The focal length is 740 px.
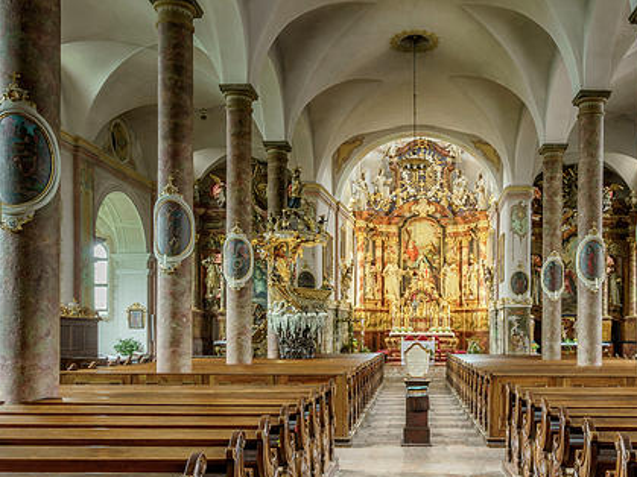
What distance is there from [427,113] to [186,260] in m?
15.7

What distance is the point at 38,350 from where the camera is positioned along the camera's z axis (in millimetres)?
6686

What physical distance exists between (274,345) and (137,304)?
8.87m

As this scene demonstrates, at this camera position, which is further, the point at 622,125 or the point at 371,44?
the point at 622,125

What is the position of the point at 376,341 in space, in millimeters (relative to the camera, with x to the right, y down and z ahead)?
(2493, 4327, 30811)

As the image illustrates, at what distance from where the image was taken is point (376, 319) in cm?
3090

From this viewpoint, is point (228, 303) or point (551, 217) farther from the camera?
point (551, 217)

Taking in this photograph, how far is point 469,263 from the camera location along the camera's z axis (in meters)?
30.6

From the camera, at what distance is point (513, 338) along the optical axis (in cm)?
2352

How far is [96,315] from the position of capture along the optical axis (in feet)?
67.9

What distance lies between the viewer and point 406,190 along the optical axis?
103 feet

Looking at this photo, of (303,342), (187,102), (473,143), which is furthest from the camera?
(473,143)

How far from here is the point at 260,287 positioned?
17.3 meters

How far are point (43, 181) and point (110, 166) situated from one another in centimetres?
1615

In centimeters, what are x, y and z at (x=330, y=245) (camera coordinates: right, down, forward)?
(52, 27, 2683)

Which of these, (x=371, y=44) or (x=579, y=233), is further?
(x=371, y=44)

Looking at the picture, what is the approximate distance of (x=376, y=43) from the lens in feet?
62.4

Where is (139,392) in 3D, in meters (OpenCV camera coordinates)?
(-1.73, 1.53, 7.51)

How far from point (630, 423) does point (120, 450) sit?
3193mm

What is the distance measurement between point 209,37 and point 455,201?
18.0 m

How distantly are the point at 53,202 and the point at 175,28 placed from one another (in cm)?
518

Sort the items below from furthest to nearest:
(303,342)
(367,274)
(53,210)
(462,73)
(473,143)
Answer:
1. (367,274)
2. (473,143)
3. (462,73)
4. (303,342)
5. (53,210)

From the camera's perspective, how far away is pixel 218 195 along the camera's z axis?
27.7 metres
